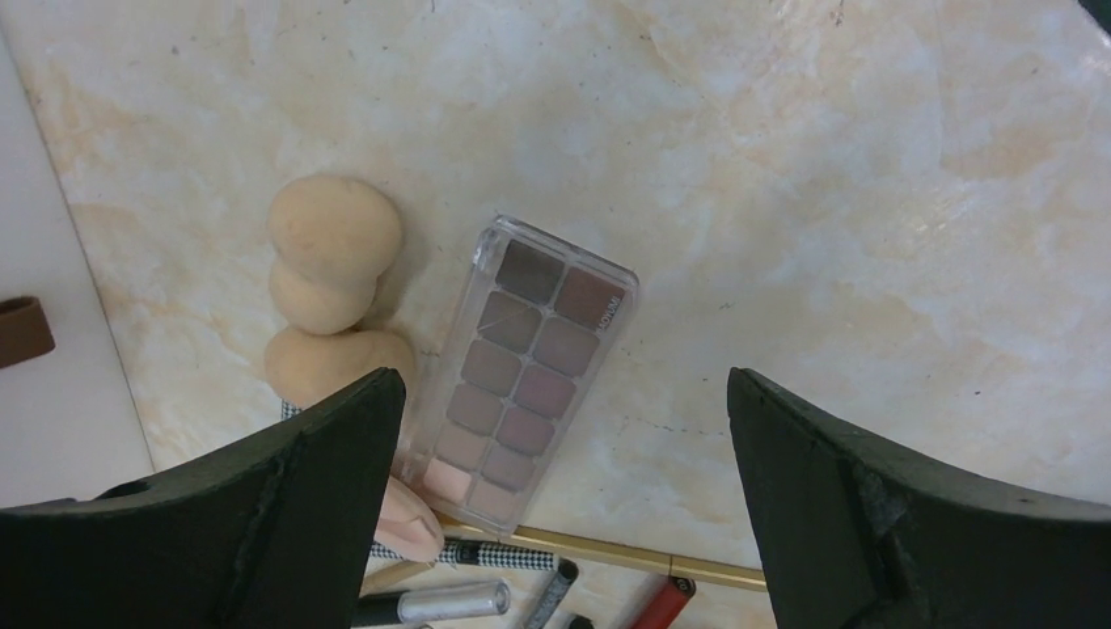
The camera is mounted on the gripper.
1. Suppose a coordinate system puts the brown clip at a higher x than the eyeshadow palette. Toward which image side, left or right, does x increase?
left
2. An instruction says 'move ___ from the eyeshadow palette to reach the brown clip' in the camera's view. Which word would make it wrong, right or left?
right
